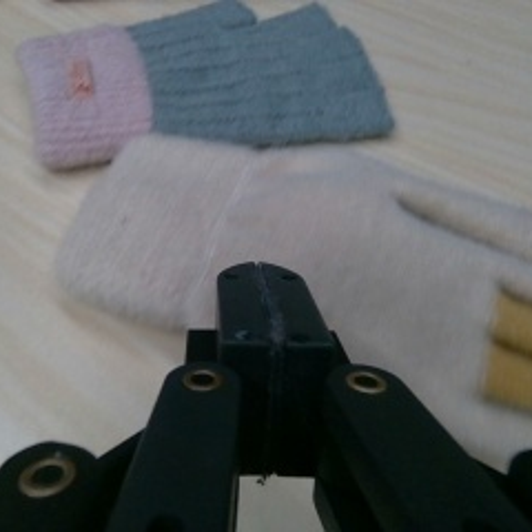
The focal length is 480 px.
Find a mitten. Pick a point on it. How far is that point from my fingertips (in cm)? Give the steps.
Where the fingertips would meet: pixel (245, 293), depth ≈ 11.2 cm
Mitten: pixel (202, 74), depth ≈ 21.1 cm
Forward = object depth - fingertip depth = 21.1 - 11.2 = 9.9 cm
Right of the fingertips ≈ -1.1 cm
Down from the fingertips ≈ -9.1 cm
Straight-line distance = sqrt(forward^2 + right^2 + down^2) = sqrt(9.9^2 + (-1.1)^2 + (-9.1)^2) = 13.5 cm
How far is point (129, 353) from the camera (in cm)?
16.0
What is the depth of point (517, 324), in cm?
14.3
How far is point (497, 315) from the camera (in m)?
0.144
